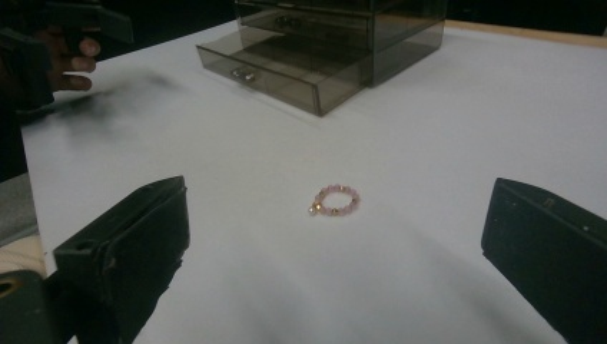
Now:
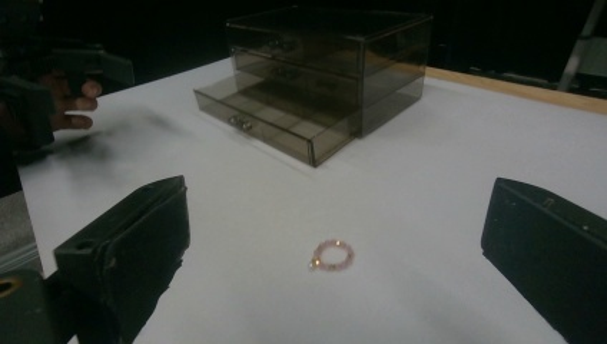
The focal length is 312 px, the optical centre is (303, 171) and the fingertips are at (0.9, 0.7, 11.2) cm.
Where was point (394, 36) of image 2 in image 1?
out of view
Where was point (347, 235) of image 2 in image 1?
[352, 181]
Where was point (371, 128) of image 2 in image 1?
[383, 77]
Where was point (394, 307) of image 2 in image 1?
[398, 263]
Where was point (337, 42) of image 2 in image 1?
out of view
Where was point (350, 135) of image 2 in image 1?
[360, 84]
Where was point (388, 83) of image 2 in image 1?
[404, 27]
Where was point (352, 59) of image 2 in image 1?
out of view
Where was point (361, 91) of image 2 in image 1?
[372, 31]
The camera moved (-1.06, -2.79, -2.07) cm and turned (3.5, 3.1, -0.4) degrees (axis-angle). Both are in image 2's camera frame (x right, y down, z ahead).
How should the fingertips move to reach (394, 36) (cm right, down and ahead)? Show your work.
Match in image 1: out of view, so can't triangulate
Depth ≈ 31.5 cm
Right of the camera = (x - centre x) * depth / focal length = (394 - 303) * 31.5 / 312 = 9.2 cm
Down from the camera = (y - centre y) * depth / focal length = (36 - 171) * 31.5 / 312 = -13.6 cm
From the fingertips = (right, down, depth) - fingertips = (9.2, -13.6, 31.5) - (0.9, 0.7, 11.2) = (8.3, -14.3, 20.3) cm
Would the fingertips close on that exact spot? no
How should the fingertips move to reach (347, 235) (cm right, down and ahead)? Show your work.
Match in image 1: (352, 181)
Lens distortion: small
Corrected for the turn = (352, 181) rotated by (-3.5, -3.1, 0.4) degrees = (335, 200)
Shift in y = 200 - 235 = -35 px
Pixels from centre = 200 - 171 = 29 px
Depth = (focal length * move down - pixels from centre * move ahead) / shift = (312 * (-2.79) - 29 * (-2.07)) / (-35) = (-870.48 - (-60.03)) / (-35) = -810.45 / (-35) = 23.2 cm
Right of the camera = (x - centre x) * depth / focal length = (347 - 303) * 23.2 / 312 = 3.3 cm
Down from the camera = (y - centre y) * depth / focal length = (235 - 171) * 23.2 / 312 = 4.8 cm
From the fingertips = (right, down, depth) - fingertips = (3.3, 4.8, 23.2) - (0.9, 0.7, 11.2) = (2.4, 4.1, 12.0) cm
Would the fingertips close on that exact spot? no
